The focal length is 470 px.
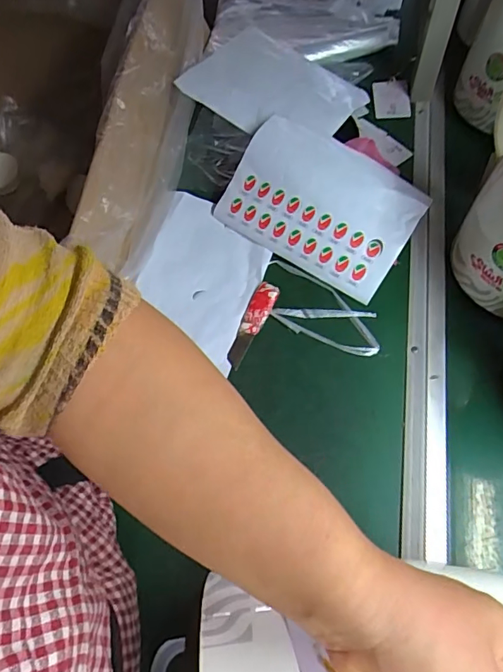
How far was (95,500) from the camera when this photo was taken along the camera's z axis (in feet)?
1.444

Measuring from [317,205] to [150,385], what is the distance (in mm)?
407

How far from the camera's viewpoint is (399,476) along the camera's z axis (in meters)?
0.466

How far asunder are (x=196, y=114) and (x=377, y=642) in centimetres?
67.3

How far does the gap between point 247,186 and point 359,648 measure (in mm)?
514

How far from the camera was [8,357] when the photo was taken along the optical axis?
0.725 feet

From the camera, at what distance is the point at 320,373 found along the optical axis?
0.520 metres

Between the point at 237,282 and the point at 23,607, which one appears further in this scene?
the point at 237,282

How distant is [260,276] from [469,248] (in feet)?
0.783

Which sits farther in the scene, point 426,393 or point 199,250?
point 199,250

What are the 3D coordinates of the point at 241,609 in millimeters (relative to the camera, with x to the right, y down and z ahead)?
(-7, 173, 300)

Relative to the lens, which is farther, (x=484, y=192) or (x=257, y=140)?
(x=257, y=140)

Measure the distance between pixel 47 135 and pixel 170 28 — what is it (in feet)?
1.511

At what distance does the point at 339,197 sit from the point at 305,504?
1.432 ft

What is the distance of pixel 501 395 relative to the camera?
0.510 metres

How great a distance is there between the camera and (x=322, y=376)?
1.703 feet

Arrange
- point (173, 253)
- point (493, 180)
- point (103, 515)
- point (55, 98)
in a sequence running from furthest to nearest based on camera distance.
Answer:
point (55, 98)
point (173, 253)
point (493, 180)
point (103, 515)

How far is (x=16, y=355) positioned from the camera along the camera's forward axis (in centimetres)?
22.3

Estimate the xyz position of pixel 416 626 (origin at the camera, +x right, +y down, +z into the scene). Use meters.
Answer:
(0.069, 0.122, 0.199)

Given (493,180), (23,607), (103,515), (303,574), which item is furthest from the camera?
(493,180)

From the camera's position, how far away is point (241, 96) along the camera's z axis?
0.676 metres

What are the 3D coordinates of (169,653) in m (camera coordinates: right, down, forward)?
(-0.070, 0.272, 0.407)

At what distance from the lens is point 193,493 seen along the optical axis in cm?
22.8
